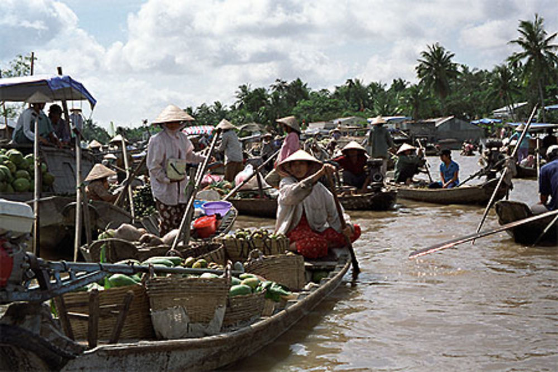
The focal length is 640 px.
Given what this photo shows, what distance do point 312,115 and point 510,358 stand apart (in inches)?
2346

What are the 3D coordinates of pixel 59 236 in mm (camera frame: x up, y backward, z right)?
(-553, -7004, -2391)

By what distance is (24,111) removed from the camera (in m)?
7.97

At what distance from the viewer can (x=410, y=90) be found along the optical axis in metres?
57.1

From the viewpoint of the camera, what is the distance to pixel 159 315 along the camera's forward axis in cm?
330

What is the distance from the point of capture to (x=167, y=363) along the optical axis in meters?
3.09

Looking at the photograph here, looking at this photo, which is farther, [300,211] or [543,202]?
[543,202]

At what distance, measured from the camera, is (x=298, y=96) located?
6775cm

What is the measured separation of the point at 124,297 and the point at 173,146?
9.62ft

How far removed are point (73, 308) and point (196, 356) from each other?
0.67 metres

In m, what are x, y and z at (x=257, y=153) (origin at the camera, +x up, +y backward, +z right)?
(1.13, -22.50, -0.75)

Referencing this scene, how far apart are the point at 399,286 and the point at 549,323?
1552mm

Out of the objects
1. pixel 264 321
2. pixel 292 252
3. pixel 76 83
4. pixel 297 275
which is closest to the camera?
pixel 264 321

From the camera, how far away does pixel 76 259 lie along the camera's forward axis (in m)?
5.32

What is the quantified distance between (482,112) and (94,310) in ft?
198

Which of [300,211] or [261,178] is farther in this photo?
[261,178]

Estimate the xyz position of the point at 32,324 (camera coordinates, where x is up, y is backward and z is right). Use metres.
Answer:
(-0.57, -2.67, -1.02)

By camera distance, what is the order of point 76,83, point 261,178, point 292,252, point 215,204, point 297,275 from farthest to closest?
point 261,178 → point 215,204 → point 76,83 → point 292,252 → point 297,275

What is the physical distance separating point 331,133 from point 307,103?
43834mm

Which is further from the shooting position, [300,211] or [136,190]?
[136,190]

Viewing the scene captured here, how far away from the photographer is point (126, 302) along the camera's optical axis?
10.4 ft

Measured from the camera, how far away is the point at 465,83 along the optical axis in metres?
71.3

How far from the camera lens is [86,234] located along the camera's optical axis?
5.64 m
